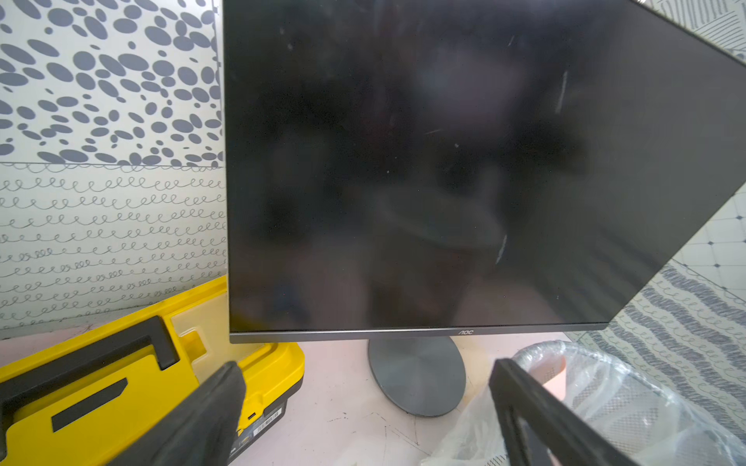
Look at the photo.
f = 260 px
### In camera terms, does the TCP go up or down to point at the yellow toolbox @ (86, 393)?
Down.

### What is the forward (approach-axis) distance from the jaw tips to the yellow toolbox?
84 millimetres.

### How far laterally do the gripper fingers have to travel to be aligned with the yellow toolbox?
Left by 253 millimetres.

